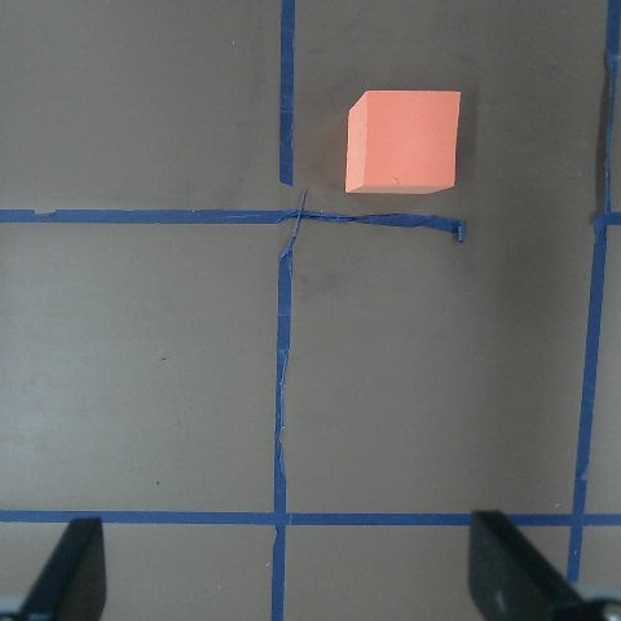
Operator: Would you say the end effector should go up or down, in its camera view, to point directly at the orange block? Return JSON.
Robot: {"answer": "up"}
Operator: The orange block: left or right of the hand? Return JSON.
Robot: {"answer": "right"}
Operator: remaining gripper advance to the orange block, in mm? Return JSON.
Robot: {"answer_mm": 245}
